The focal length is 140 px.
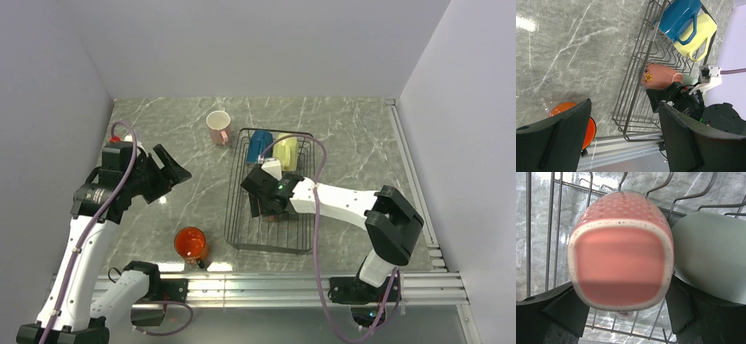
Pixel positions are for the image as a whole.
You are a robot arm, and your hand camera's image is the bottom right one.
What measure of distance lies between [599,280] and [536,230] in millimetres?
167

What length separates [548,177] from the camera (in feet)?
0.547

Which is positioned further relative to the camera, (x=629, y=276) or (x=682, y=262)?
(x=682, y=262)

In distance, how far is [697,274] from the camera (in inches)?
3.94

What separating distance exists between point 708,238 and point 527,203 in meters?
0.210

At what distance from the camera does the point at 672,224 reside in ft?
0.605

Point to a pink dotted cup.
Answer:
(620, 254)

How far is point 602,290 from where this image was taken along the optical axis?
7.7cm

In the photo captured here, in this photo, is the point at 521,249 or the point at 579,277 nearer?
the point at 579,277

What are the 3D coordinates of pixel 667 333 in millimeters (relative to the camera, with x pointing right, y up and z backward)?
(60, -136, -249)

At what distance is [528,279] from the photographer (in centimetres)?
21.3

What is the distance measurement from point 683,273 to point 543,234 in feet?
0.603

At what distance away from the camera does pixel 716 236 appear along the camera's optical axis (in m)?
0.097

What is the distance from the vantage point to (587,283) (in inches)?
2.94

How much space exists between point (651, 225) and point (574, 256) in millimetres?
39

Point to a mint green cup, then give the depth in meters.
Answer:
(710, 254), 0.094 meters

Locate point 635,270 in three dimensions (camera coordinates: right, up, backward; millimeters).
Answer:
(1, -7, -72)

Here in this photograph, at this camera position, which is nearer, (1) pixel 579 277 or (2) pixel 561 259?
(1) pixel 579 277

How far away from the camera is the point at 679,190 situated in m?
0.172
